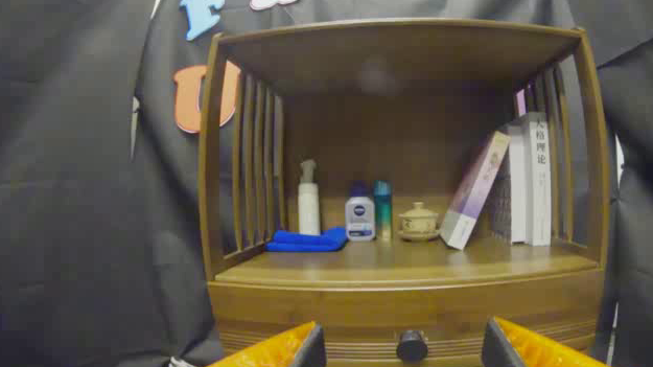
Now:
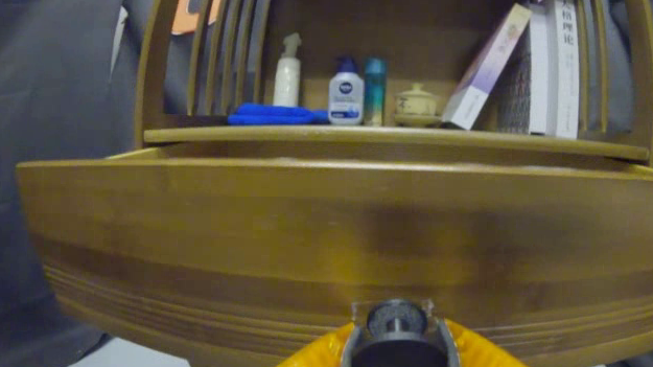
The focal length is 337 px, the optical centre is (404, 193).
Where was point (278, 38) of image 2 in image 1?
[295, 159]
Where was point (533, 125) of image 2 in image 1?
[515, 236]
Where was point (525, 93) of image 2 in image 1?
[507, 208]
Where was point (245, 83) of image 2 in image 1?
[273, 205]
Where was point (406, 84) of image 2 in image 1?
[409, 201]
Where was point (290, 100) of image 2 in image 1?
[314, 224]
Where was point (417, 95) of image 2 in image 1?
[419, 216]
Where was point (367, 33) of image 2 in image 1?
[370, 147]
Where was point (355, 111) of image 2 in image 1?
[369, 230]
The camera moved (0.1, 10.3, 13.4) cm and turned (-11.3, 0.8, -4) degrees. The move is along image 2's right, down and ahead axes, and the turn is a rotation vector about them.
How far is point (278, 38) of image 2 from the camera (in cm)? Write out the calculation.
Same point in image 1: (295, 159)
Lens distortion: too large to triangulate
Estimated depth ≈ 55.4 cm
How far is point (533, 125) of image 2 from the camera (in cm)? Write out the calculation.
Same point in image 1: (515, 236)
Lens distortion: too large to triangulate
Estimated depth ≈ 46.2 cm
